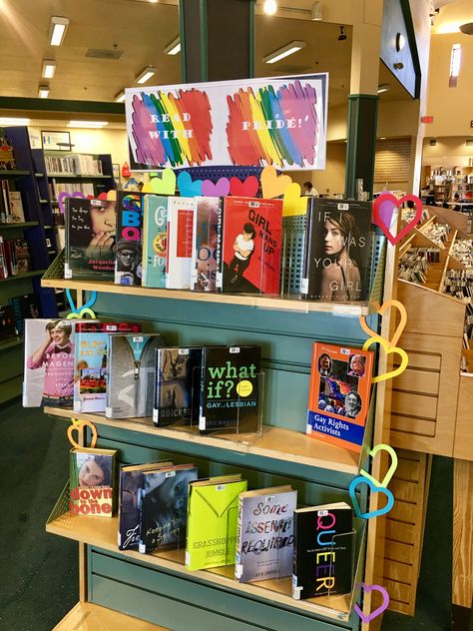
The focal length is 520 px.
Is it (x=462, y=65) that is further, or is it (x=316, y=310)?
(x=462, y=65)

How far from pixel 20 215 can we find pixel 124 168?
205 inches

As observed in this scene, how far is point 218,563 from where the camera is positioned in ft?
5.88

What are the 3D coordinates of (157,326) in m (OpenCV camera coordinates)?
(-0.32, 0.05, 2.10)

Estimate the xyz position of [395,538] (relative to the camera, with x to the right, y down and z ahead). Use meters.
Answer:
(0.72, 1.01, 2.36)

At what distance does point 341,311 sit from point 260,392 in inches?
19.1

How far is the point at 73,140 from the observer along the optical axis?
555 inches

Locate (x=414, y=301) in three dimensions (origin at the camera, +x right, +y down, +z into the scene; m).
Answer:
(0.66, -0.05, 1.93)

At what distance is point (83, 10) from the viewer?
6598 millimetres

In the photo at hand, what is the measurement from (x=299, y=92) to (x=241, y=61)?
76cm

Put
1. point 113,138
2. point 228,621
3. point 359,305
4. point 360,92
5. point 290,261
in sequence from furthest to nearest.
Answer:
point 113,138, point 360,92, point 228,621, point 290,261, point 359,305

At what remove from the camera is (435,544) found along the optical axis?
2910mm

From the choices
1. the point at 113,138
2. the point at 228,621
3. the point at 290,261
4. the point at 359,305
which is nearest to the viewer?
the point at 359,305

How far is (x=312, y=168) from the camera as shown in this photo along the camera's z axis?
1702mm

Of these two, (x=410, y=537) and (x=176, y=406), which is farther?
(x=410, y=537)

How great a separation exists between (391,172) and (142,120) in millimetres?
12530

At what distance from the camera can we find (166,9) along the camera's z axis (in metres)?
6.54

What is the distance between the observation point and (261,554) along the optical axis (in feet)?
5.65

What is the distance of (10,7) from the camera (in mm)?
6418

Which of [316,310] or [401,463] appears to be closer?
[316,310]

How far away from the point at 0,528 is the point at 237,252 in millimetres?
2412

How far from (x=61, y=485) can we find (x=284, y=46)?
795 centimetres

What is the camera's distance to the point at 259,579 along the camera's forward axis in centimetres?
172
